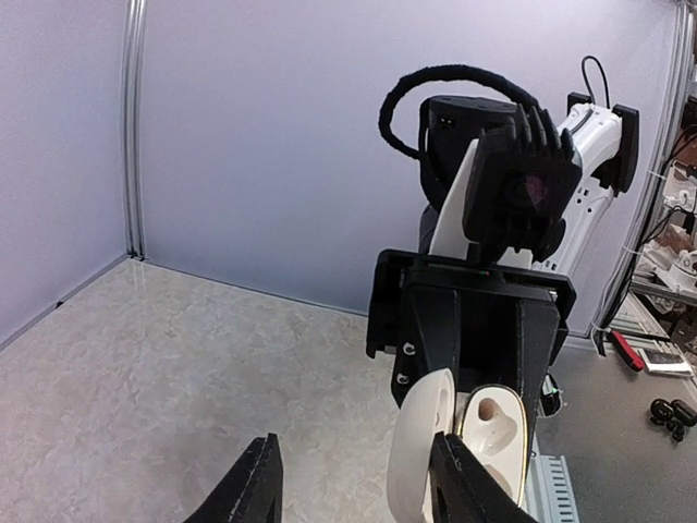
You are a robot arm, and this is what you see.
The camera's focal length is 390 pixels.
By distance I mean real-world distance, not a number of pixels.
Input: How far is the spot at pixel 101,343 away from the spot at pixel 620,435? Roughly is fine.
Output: 81cm
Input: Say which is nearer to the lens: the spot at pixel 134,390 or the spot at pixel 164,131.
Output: The spot at pixel 134,390
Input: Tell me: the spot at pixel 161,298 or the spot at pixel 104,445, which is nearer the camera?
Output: The spot at pixel 104,445
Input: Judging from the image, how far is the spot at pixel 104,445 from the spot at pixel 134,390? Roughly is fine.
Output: 10cm
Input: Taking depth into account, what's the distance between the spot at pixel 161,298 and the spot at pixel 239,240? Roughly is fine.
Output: 20cm
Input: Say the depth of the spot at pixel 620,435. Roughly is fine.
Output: 45cm
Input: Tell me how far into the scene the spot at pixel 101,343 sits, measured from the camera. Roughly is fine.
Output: 49cm
